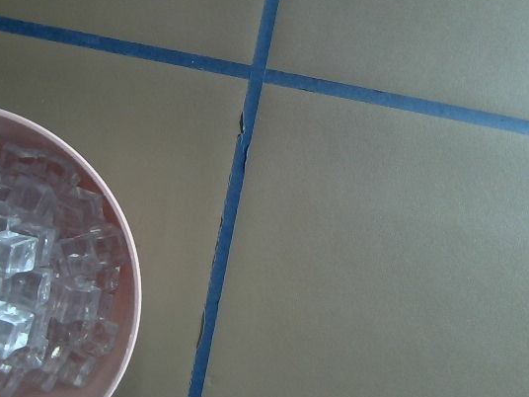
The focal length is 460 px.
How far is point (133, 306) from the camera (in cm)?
24.9
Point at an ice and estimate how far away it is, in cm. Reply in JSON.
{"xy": [7, 253], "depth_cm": 28.2}
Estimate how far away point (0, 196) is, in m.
0.28
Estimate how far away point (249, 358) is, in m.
0.34
